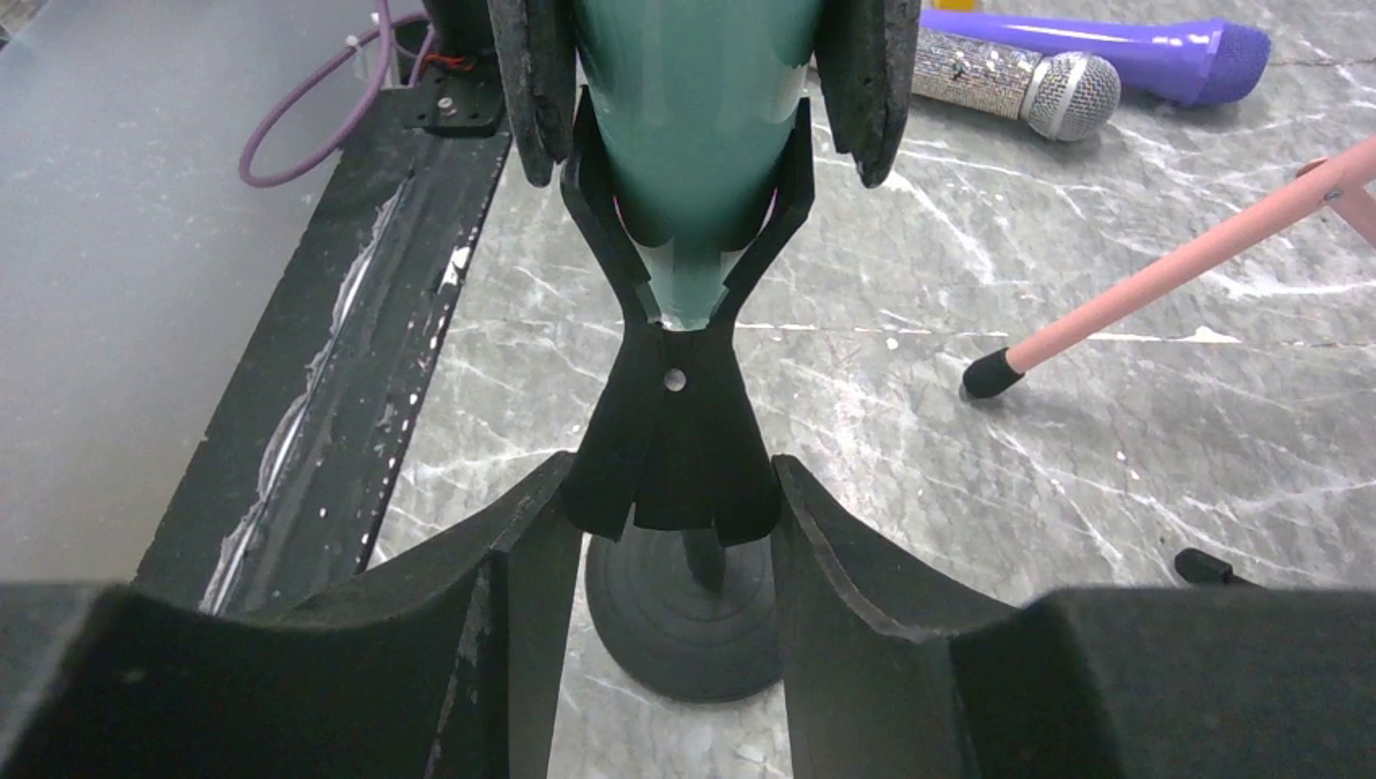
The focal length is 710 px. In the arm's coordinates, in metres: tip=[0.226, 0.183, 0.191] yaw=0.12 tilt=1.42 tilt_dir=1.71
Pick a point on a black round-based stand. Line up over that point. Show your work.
Black round-based stand: at (680, 593)
Where the gripper would land: (673, 474)
Error right in the image ≈ -0.022 m
Error up in the image ≈ 0.023 m (measured in the arm's xy plane; from this camera angle, the point appears below the landing spot)
Image right, in the arm's axes = (cos(yaw), sin(yaw)) = (cos(0.12), sin(0.12)) = (0.993, 0.120)
Image up, in the arm's axes = (-sin(yaw), cos(yaw)) = (-0.120, 0.993)
Move = error right × image right + error up × image up = -0.022 × (0.993, 0.120) + 0.023 × (-0.120, 0.993) = (-0.025, 0.020) m
Goal = tip + move = (0.226, 0.183) + (-0.025, 0.020) = (0.201, 0.203) m
Distance to move = √((-0.025)² + 0.020²) = 0.032 m
Lined up before the move (within 0.02 m)? 0.032 ≥ 0.02, so no
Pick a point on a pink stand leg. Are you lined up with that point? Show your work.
Pink stand leg: at (1331, 185)
Where the gripper would land: (673, 474)
Error right in the image ≈ 0.217 m
Error up in the image ≈ 0.122 m
Image right, in the arm's axes = (cos(yaw), sin(yaw)) = (cos(0.12), sin(0.12)) = (0.993, 0.120)
Image up, in the arm's axes = (-sin(yaw), cos(yaw)) = (-0.120, 0.993)
Move = error right × image right + error up × image up = 0.217 × (0.993, 0.120) + 0.122 × (-0.120, 0.993) = (0.201, 0.147) m
Goal = tip + move = (0.226, 0.183) + (0.201, 0.147) = (0.427, 0.330) m
Distance to move = √(0.201² + 0.147²) = 0.249 m
Lined up (within 0.02 m)? 0.249 ≥ 0.02, so no
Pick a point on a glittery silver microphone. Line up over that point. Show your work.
Glittery silver microphone: at (1058, 90)
Where the gripper would land: (673, 474)
Error right in the image ≈ 0.200 m
Error up in the image ≈ 0.298 m
Image right, in the arm's axes = (cos(yaw), sin(yaw)) = (cos(0.12), sin(0.12)) = (0.993, 0.120)
Image up, in the arm's axes = (-sin(yaw), cos(yaw)) = (-0.120, 0.993)
Move = error right × image right + error up × image up = 0.200 × (0.993, 0.120) + 0.298 × (-0.120, 0.993) = (0.163, 0.320) m
Goal = tip + move = (0.226, 0.183) + (0.163, 0.320) = (0.389, 0.503) m
Distance to move = √(0.163² + 0.320²) = 0.359 m
Lined up before the move (within 0.02 m)? 0.359 ≥ 0.02, so no
